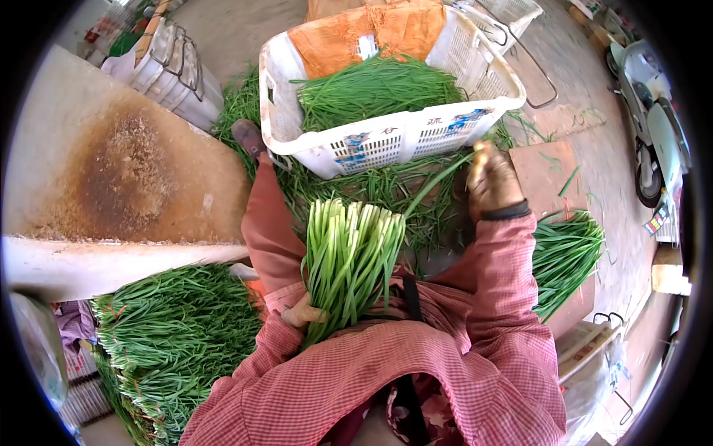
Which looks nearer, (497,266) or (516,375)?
(516,375)

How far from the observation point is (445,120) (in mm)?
476

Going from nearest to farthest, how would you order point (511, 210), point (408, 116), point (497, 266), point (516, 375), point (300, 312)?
point (516, 375)
point (511, 210)
point (497, 266)
point (300, 312)
point (408, 116)

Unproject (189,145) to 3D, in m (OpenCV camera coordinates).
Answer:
(-0.439, -0.217, 0.478)

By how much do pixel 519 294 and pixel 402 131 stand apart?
0.432 meters

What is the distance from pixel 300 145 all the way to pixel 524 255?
1.481 feet

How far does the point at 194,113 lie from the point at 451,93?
1.015 m

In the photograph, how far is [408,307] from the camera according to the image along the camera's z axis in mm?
376

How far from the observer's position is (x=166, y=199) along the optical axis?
355mm

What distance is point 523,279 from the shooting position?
0.237 metres

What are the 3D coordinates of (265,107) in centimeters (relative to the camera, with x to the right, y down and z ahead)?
(-20.6, -28.5, 47.3)

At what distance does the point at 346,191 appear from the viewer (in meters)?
0.795

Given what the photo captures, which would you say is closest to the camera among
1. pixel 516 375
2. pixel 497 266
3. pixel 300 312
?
pixel 516 375

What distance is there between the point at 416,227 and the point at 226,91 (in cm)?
118.7

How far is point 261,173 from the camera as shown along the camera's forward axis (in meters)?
0.686

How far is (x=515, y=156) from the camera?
46.5cm

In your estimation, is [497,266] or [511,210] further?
[497,266]

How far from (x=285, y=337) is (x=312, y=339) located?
0.052 metres

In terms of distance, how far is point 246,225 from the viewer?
475 millimetres

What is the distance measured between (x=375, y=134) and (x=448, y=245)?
492mm

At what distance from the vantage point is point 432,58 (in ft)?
2.315

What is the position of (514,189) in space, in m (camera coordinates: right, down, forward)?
(0.214, -0.047, 0.237)
